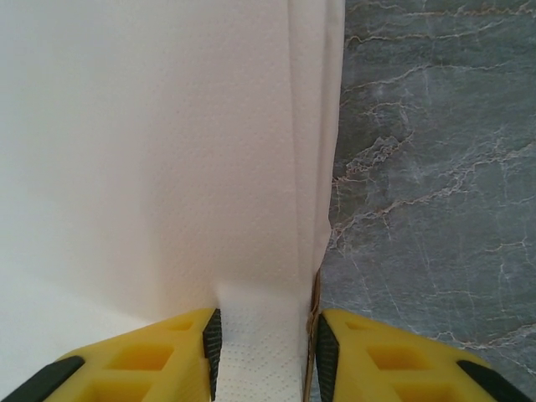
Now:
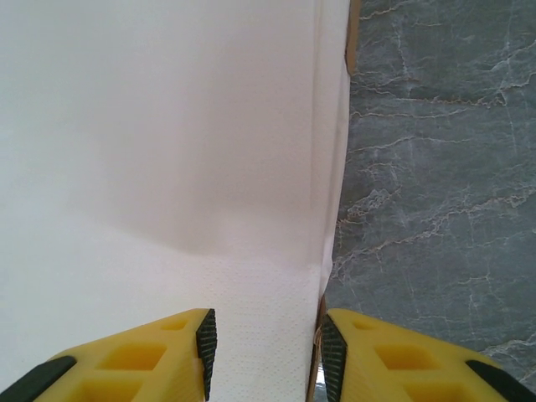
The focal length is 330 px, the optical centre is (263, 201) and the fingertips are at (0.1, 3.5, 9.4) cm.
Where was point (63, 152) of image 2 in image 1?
out of view
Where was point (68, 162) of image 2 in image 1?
out of view
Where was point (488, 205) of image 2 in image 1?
[528, 151]
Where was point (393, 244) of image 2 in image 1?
[403, 205]
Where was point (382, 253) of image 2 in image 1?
[390, 217]
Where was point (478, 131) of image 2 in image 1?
[518, 51]
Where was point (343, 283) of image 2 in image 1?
[343, 255]
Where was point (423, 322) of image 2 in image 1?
[441, 298]
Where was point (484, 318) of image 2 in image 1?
[518, 292]
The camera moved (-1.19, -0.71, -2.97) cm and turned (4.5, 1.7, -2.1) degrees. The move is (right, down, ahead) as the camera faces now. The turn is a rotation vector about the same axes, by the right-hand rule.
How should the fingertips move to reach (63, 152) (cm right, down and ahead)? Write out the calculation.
Match in image 1: out of view, so can't triangulate
Depth ≈ 14.7 cm
Right of the camera = (x - centre x) · depth / focal length = (63 - 263) · 14.7 / 330 = -8.9 cm
Down from the camera = (y - centre y) · depth / focal length = (152 - 201) · 14.7 / 330 = -2.2 cm
Offset = (right, down, depth) - fingertips = (-8.9, -2.2, 14.7) - (0.1, 3.5, 9.4) = (-9.0, -5.7, 5.3) cm
Between the fingers? no
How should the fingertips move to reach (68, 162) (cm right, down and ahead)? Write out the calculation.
Match in image 1: out of view, so can't triangulate
Depth ≈ 14.7 cm
Right of the camera = (x - centre x) · depth / focal length = (68 - 263) · 14.7 / 330 = -8.7 cm
Down from the camera = (y - centre y) · depth / focal length = (162 - 201) · 14.7 / 330 = -1.7 cm
Offset = (right, down, depth) - fingertips = (-8.7, -1.7, 14.7) - (0.1, 3.5, 9.4) = (-8.8, -5.2, 5.3) cm
Between the fingers? no
